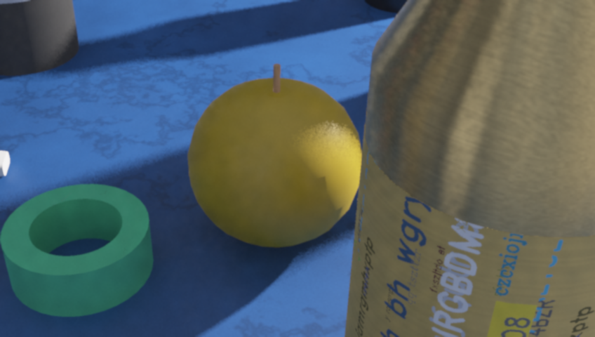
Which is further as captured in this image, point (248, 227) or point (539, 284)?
point (248, 227)

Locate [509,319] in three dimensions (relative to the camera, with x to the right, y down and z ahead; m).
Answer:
(0.041, 0.029, 0.145)

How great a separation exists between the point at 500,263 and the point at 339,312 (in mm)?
127

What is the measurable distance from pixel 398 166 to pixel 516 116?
0.086 ft

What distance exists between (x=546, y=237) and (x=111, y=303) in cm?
16.8

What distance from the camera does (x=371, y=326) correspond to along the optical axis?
169 mm

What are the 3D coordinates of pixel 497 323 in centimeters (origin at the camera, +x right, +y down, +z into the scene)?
(3.9, 3.0, 14.6)

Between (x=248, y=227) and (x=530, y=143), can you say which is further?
(x=248, y=227)

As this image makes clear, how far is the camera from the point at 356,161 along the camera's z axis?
26.7 centimetres

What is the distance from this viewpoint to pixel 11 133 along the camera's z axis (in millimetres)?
346

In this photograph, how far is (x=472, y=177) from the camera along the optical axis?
130 millimetres

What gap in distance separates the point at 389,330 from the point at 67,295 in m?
0.13

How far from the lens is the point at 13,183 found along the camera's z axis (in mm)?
314

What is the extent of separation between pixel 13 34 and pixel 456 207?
1.015 feet

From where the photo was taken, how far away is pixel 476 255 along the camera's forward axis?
139 millimetres

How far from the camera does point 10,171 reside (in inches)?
12.65

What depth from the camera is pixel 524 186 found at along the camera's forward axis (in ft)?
0.42

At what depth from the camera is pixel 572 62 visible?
12.1cm

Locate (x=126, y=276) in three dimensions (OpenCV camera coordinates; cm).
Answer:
(-5.9, 3.7, 25.5)

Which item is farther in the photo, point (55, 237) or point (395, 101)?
point (55, 237)

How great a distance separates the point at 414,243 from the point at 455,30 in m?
0.04
